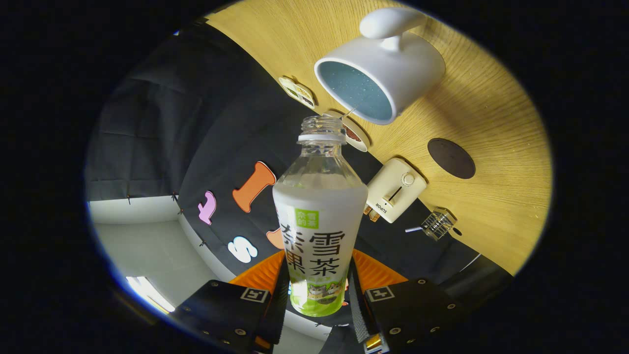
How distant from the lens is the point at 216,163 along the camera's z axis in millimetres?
854

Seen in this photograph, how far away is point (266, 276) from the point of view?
0.088 m

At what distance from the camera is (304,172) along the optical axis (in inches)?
3.37

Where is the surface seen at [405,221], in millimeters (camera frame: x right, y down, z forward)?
(373, 185, 601)

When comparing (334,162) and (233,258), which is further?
(233,258)

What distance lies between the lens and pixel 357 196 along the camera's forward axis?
0.082 m

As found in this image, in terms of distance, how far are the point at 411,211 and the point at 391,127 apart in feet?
1.526

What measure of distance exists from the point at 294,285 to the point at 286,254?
3.9cm

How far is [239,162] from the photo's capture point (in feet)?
2.632

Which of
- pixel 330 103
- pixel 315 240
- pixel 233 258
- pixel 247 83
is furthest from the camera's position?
pixel 233 258

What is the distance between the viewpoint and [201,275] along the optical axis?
1.526 metres

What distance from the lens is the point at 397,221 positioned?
2.001 ft

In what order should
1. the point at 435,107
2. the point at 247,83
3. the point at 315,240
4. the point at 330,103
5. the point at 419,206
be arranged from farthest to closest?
1. the point at 247,83
2. the point at 419,206
3. the point at 330,103
4. the point at 435,107
5. the point at 315,240

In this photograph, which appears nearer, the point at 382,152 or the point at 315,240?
the point at 315,240

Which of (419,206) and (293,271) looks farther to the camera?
(419,206)

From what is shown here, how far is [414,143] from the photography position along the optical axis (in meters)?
0.286

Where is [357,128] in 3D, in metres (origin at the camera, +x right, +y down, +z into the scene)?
(0.108, -0.174, 0.415)

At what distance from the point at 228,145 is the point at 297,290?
947 millimetres

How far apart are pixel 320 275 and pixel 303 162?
0.084m

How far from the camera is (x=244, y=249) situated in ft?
2.741

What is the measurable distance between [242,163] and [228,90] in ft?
1.824

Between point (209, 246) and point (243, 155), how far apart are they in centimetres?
91.1

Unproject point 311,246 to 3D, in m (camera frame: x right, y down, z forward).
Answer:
(-0.004, 0.041, 0.085)
